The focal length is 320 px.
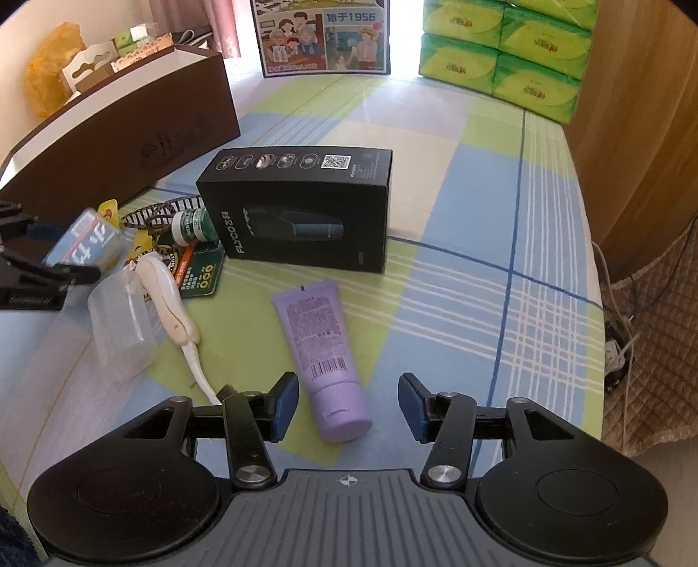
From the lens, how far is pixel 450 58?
0.391m

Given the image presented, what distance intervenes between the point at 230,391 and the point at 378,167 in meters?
0.159

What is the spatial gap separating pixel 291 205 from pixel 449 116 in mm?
300

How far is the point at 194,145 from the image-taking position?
324mm

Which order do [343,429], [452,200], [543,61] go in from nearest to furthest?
1. [343,429]
2. [452,200]
3. [543,61]

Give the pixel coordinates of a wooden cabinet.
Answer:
[641, 130]

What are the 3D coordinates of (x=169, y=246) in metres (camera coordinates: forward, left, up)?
(0.260, 0.162, 0.050)

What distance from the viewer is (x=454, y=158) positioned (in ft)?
1.021

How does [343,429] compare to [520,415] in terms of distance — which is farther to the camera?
[343,429]

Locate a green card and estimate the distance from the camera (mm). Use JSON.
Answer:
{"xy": [202, 274], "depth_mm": 241}

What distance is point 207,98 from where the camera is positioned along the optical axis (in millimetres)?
289

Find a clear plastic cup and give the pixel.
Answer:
[122,331]

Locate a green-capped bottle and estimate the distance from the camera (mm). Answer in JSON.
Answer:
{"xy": [191, 224], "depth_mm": 238}

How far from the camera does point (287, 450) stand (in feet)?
0.566

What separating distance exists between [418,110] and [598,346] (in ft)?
1.161

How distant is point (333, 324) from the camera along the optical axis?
19.1cm

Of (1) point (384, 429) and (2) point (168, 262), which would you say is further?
(2) point (168, 262)

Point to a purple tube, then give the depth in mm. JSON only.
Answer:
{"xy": [323, 353], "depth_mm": 177}

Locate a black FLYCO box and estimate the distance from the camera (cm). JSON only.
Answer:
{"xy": [305, 209], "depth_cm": 19.7}

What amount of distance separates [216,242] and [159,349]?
10.1cm

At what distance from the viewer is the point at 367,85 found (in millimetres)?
423

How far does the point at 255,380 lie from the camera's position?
19.7 cm

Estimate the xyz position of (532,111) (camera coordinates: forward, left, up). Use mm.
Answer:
(387, -286, 297)
